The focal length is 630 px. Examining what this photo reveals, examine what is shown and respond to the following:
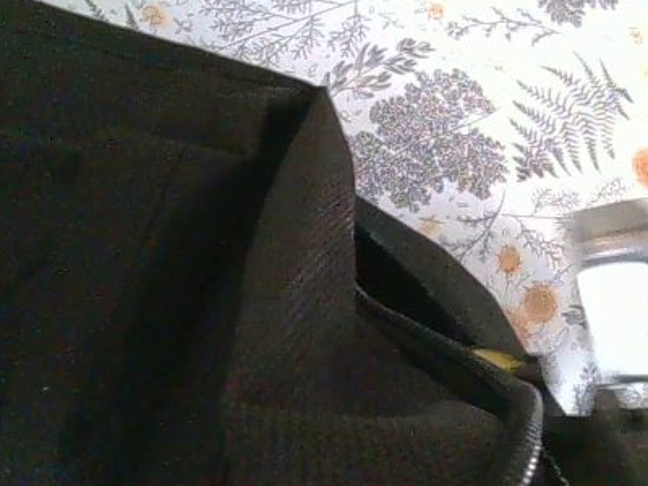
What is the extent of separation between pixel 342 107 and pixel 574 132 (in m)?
0.202

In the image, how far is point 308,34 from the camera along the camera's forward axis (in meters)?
0.458

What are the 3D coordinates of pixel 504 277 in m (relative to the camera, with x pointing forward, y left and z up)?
(0.453, -0.130, -0.025)

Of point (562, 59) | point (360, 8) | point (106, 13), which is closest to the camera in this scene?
point (106, 13)

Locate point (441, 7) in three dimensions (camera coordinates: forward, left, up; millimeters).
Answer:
(507, -93, 187)

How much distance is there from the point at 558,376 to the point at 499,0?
1.013ft

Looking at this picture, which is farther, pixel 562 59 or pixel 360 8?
pixel 562 59

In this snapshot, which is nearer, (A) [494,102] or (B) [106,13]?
(B) [106,13]

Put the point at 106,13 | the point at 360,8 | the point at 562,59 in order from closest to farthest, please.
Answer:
the point at 106,13, the point at 360,8, the point at 562,59

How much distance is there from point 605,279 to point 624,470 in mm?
65

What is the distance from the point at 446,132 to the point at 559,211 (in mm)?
109

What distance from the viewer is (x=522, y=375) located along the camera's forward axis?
217 mm

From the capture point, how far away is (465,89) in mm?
491

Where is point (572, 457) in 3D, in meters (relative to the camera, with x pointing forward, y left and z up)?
(0.195, -0.078, -0.067)

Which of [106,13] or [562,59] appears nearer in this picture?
[106,13]

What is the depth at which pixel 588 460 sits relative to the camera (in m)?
0.189

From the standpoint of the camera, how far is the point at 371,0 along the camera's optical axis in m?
0.486

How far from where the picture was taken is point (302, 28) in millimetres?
458

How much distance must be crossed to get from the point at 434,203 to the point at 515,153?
0.293 ft

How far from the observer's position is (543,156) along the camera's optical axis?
49.8 cm

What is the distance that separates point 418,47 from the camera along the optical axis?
1.600ft

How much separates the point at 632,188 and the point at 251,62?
32.5 centimetres

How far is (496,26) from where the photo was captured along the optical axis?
0.521 metres
